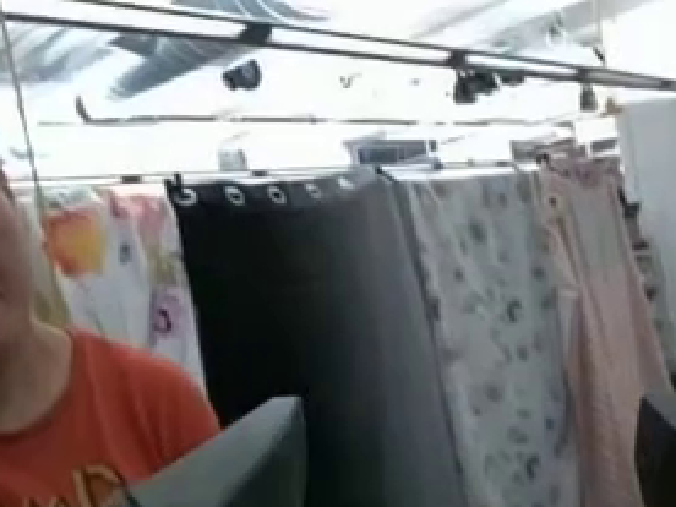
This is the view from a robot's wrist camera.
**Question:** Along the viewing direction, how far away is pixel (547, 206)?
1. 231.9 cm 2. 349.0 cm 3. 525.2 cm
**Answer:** 2

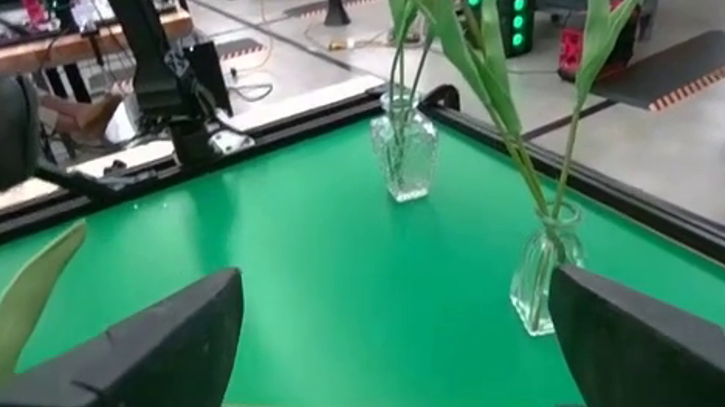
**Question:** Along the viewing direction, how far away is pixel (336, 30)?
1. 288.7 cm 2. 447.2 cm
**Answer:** 2

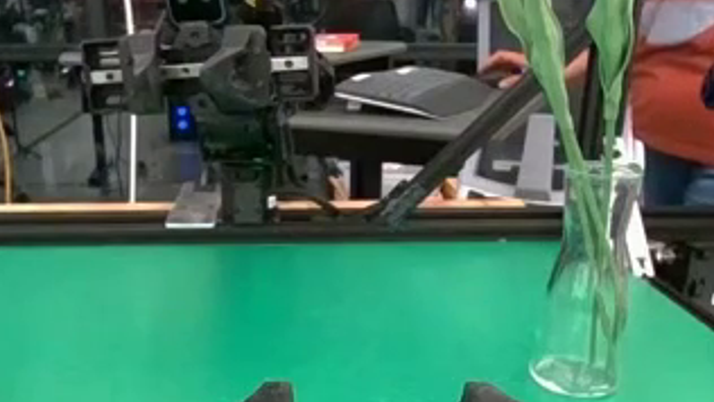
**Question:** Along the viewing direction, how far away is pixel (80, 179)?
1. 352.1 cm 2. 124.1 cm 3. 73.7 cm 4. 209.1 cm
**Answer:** 1

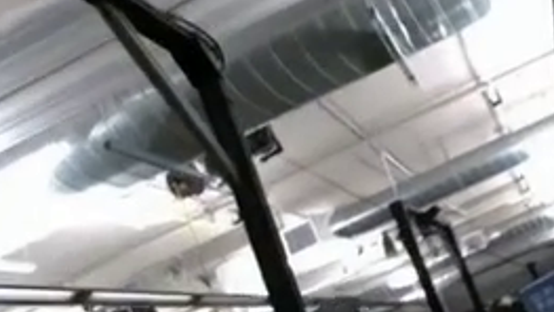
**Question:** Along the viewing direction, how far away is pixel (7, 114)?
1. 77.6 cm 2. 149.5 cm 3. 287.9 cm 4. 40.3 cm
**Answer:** 3

